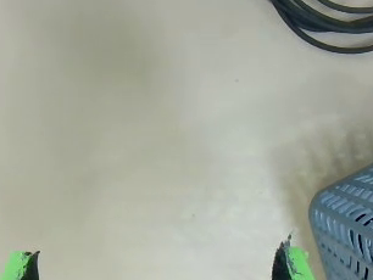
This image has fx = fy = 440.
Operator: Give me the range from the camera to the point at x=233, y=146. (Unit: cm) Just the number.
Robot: 30.8
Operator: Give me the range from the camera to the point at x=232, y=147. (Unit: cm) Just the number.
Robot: 30.8
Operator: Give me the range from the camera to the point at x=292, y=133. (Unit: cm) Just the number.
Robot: 31.2
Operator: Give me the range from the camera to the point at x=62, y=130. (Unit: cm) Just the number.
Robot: 29.5
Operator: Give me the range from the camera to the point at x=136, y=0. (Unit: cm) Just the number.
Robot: 29.4
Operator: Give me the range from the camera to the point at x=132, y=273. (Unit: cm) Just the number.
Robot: 30.7
